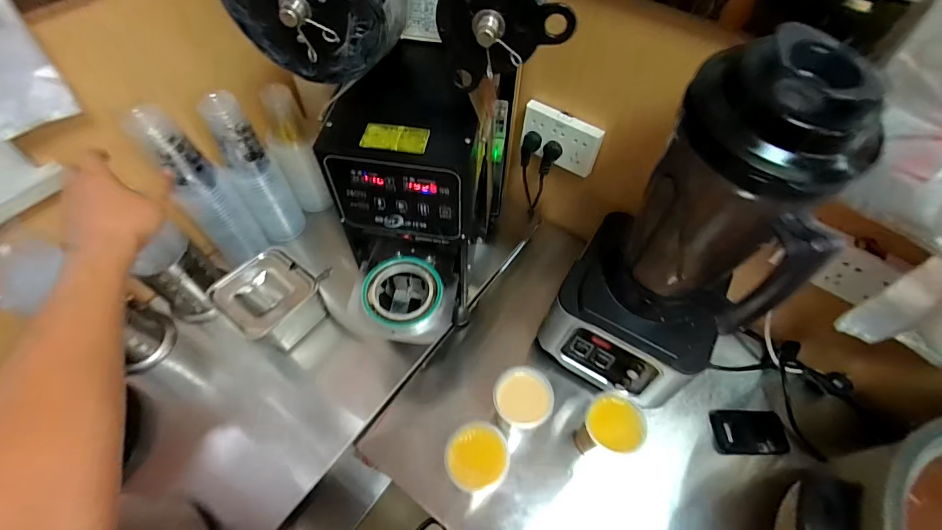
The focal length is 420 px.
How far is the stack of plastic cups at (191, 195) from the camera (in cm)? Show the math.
Edge pixels: (133, 107), (255, 256)
True size ≈ 33.5 cm
Apparent size = √((255 − 133)² + (256 − 107)²) = 193 px
Distance from the camera = focal length × true size / apparent size = 420 × 33.5 / 193 = 72.9 cm
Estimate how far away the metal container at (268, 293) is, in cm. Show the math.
Edge pixels: (254, 339), (326, 270)
True size ≈ 17.8 cm
Apparent size = √((326 − 254)² + (339 − 270)²) = 100 px
Distance from the camera = focal length × true size / apparent size = 420 × 17.8 / 100 = 74.8 cm
